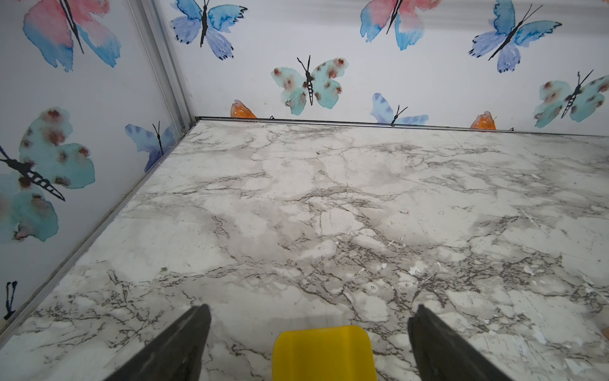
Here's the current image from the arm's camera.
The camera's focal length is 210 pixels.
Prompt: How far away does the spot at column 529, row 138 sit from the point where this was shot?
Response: 43.5 centimeters.

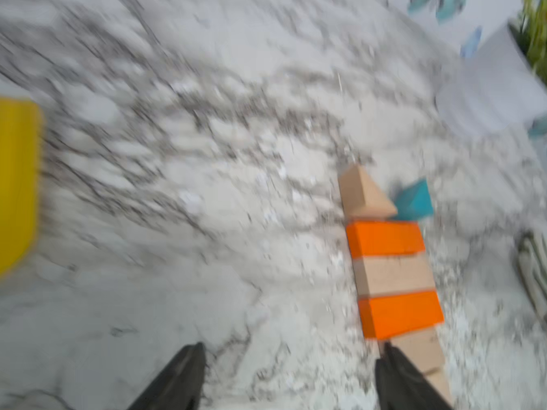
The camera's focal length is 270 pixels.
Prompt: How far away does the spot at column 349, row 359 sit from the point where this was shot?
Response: 20.0 centimeters.

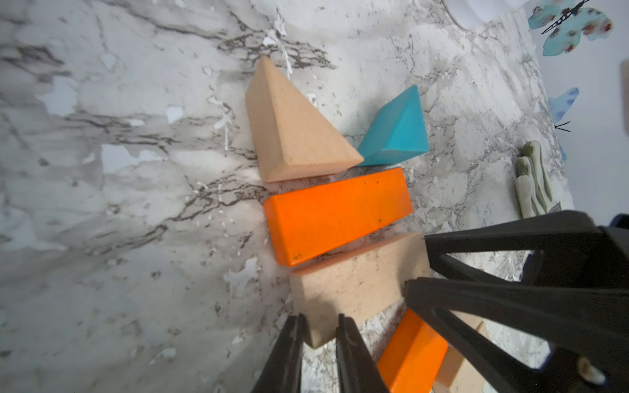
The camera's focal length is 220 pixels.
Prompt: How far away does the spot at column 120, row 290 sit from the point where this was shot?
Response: 7.3 centimeters.

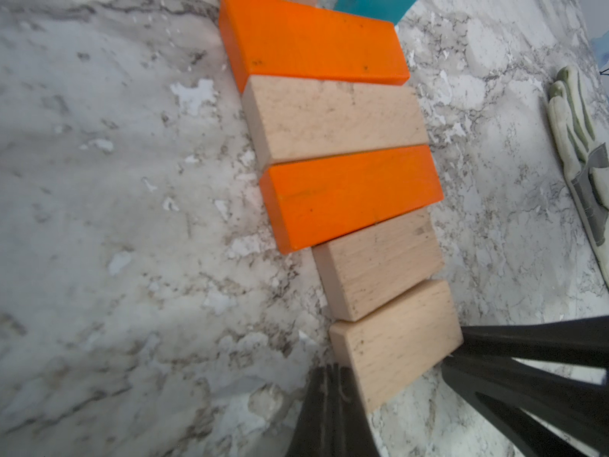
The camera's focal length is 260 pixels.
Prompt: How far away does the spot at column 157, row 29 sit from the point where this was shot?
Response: 9.3 centimeters.

